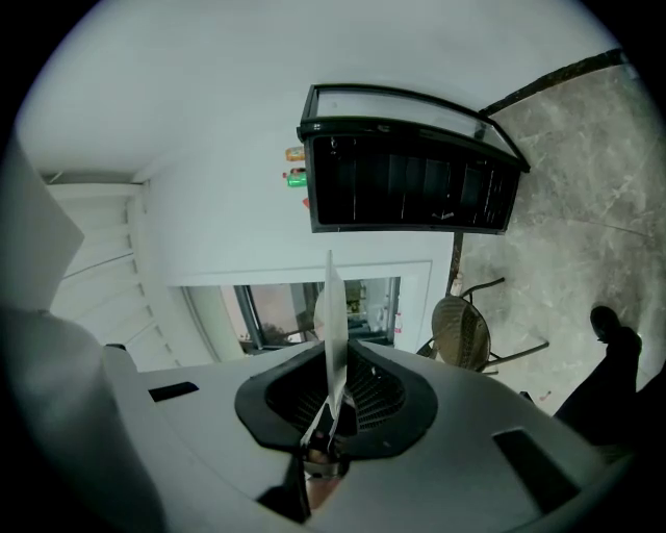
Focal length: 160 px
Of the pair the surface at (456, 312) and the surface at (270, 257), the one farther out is the surface at (270, 257).
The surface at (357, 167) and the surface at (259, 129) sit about 62.8 centimetres from each other.
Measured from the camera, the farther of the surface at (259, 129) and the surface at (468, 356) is the surface at (259, 129).
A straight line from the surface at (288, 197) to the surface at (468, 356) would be 111.4 centimetres long.
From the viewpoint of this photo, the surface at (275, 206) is 86.0 centimetres away.
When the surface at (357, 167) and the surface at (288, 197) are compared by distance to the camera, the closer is the surface at (357, 167).
